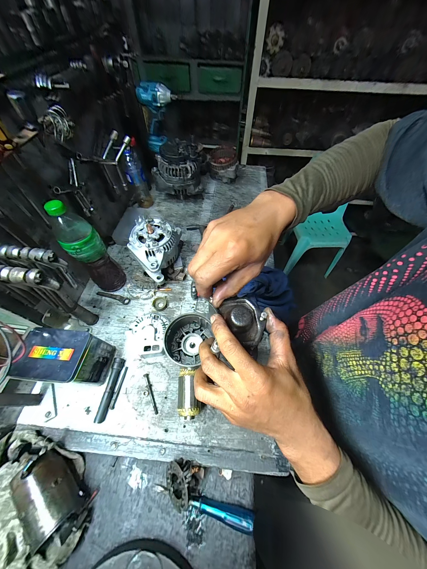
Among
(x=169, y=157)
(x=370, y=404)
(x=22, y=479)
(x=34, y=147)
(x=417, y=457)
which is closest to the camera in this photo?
(x=417, y=457)

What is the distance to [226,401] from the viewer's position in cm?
20.2

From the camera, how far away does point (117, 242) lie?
671mm

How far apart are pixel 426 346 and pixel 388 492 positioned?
0.594 ft

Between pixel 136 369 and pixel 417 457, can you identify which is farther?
pixel 136 369

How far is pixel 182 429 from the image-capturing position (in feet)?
1.321

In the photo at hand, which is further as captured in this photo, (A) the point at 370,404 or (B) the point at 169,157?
(B) the point at 169,157

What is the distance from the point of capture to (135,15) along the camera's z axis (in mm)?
1038

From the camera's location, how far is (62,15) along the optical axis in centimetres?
41.8

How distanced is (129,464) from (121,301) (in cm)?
37.5

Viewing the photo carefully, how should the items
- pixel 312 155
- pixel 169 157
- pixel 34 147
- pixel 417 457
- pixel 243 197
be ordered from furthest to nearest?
pixel 312 155
pixel 243 197
pixel 169 157
pixel 34 147
pixel 417 457

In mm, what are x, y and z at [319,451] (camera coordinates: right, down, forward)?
(108, 170, 194)

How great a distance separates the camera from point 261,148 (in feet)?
4.370

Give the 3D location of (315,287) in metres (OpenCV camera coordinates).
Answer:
(0.925, 0.025, 1.714)

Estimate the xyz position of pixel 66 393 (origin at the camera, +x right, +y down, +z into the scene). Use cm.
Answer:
(-33.3, 24.8, 43.0)

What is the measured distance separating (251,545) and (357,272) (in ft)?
6.512

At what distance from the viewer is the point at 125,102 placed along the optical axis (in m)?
0.636

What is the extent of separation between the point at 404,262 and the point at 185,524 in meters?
0.566

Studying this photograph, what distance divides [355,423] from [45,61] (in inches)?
32.67

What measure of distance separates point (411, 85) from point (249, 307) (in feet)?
5.506

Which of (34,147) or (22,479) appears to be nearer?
(22,479)

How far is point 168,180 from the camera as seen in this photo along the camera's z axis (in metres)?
0.690

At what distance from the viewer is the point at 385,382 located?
0.214 metres
